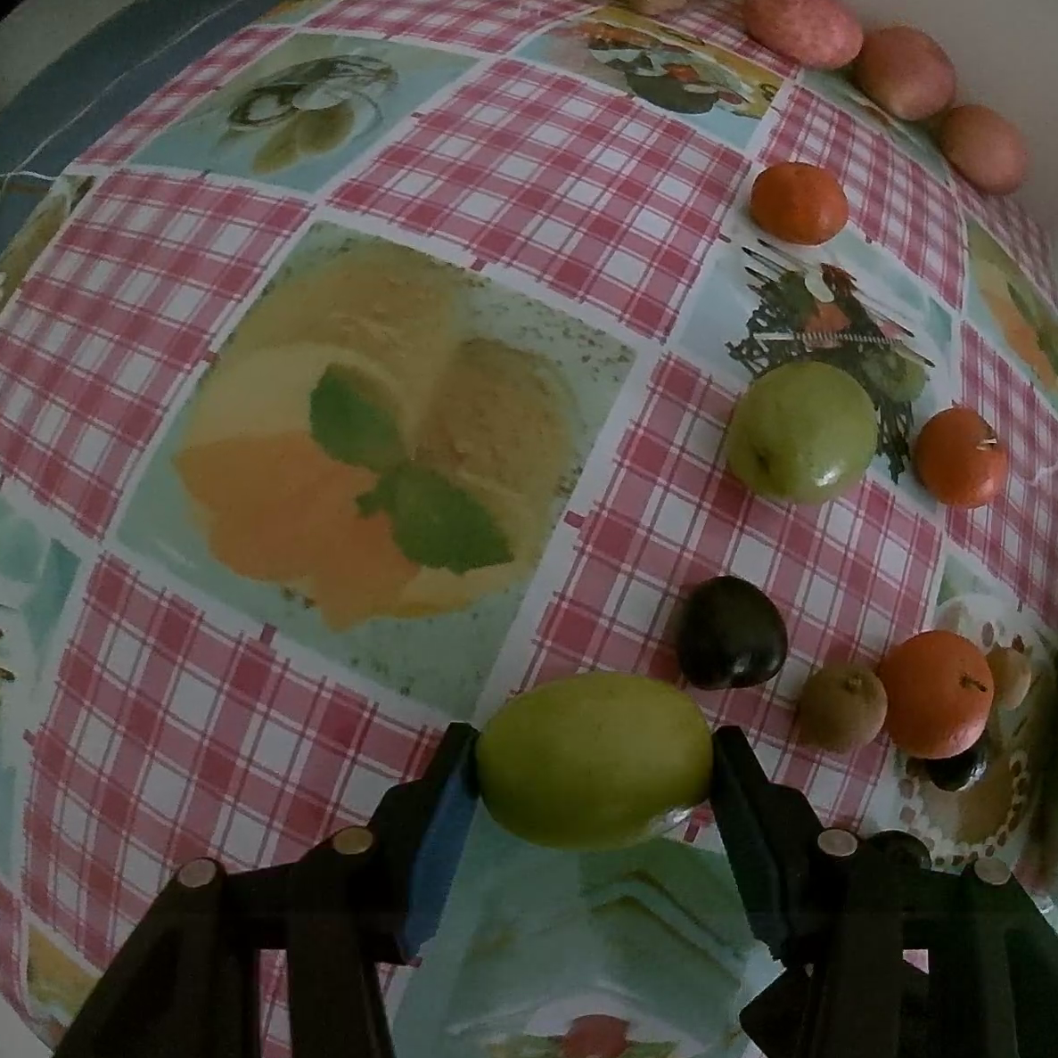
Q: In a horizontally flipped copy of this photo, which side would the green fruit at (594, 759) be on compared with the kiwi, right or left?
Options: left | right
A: right
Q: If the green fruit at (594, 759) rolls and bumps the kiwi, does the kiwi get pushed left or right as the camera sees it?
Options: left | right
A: right
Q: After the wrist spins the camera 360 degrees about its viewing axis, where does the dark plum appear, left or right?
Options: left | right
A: right
